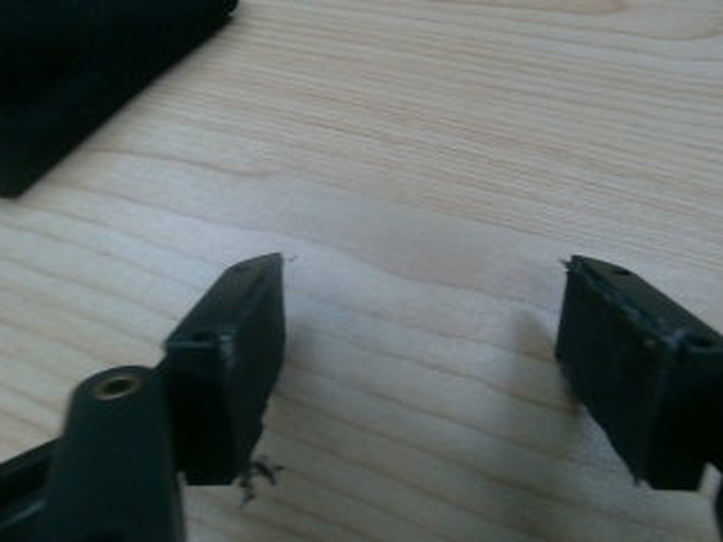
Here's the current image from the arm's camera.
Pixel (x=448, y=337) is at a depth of 10.8cm.
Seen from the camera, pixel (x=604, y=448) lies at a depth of 9.6cm.
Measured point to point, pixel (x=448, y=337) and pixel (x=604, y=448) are 3.8cm apart.
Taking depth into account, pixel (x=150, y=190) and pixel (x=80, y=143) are 2.7cm apart.
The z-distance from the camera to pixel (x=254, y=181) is 12.9cm.
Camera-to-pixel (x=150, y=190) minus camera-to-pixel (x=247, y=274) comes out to 4.5cm.
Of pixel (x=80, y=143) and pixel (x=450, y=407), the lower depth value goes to pixel (x=450, y=407).
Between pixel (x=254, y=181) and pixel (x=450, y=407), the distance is 7.4cm.
